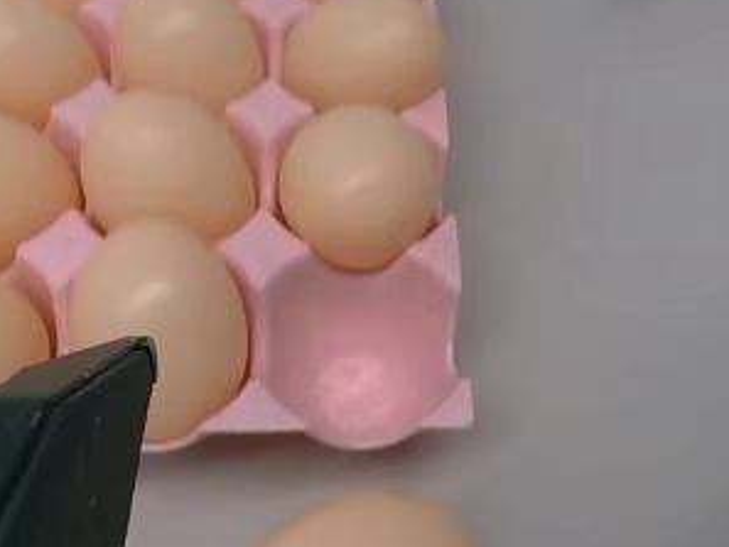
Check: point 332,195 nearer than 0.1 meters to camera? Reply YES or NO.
NO
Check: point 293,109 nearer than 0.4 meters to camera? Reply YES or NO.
YES
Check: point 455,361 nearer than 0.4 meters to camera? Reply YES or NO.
YES
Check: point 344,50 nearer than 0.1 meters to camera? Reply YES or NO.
NO
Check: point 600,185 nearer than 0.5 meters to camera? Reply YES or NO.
YES
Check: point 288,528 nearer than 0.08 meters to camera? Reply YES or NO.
NO
